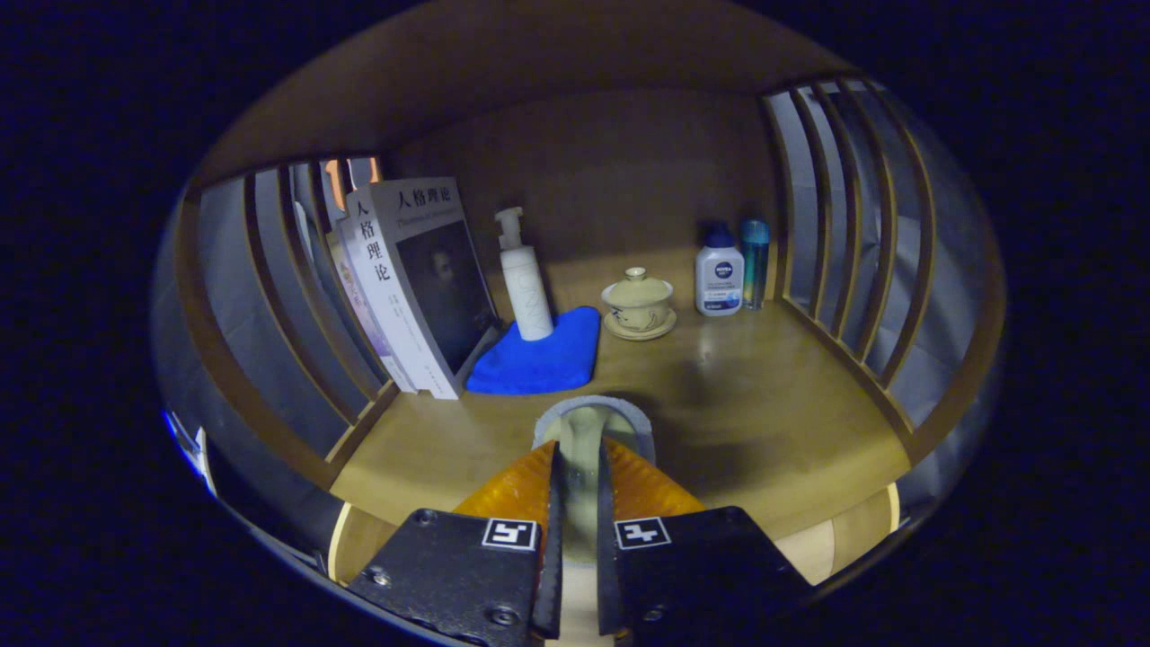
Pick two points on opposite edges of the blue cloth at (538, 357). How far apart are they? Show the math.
Actual size ≈ 14.3 cm
Edge pixels: (472, 373), (597, 343)
Size in the image = sqrt((597 - 472)^2 + (373 - 343)^2) = 129 px
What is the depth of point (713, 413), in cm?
21.9
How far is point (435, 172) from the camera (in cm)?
30.2
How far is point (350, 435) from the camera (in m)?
0.213
